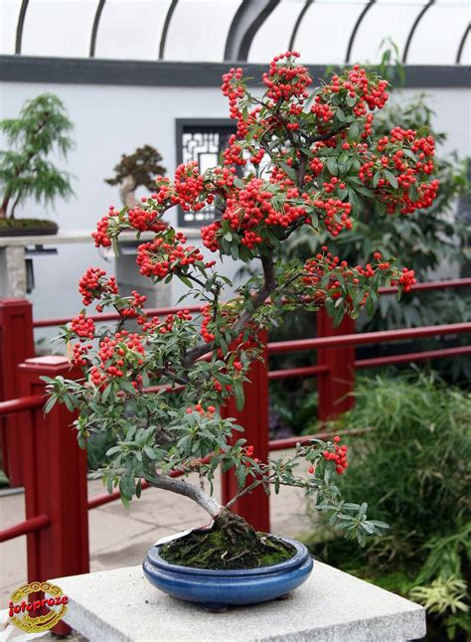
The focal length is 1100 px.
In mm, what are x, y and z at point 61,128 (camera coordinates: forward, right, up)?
(6180, -982, 1083)

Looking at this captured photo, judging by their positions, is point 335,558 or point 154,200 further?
point 335,558

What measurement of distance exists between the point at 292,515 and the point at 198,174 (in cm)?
271

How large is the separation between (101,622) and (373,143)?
0.95 m

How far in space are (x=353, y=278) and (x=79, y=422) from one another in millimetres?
536

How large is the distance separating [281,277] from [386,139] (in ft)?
1.05

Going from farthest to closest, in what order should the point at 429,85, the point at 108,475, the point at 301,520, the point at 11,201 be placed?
1. the point at 429,85
2. the point at 11,201
3. the point at 301,520
4. the point at 108,475

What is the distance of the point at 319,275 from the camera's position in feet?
6.57

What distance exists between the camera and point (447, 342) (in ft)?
24.2

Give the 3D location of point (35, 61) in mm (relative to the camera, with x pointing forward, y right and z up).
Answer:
(6523, -1190, 1544)

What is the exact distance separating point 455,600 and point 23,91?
4.42m

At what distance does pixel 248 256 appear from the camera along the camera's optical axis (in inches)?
70.9

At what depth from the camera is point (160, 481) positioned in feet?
6.28

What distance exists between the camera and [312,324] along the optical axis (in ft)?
23.1

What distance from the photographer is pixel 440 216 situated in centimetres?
762

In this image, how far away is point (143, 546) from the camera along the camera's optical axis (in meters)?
4.16

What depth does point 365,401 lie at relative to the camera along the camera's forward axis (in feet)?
13.9

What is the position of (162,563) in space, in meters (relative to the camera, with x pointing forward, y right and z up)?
(1.89, -0.13, -0.42)

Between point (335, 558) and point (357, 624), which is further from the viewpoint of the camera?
point (335, 558)

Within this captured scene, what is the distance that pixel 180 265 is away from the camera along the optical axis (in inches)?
72.4

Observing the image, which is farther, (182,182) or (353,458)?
(353,458)

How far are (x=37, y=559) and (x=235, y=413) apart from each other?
28.2 inches

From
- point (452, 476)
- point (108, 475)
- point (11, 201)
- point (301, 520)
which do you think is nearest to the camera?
point (108, 475)
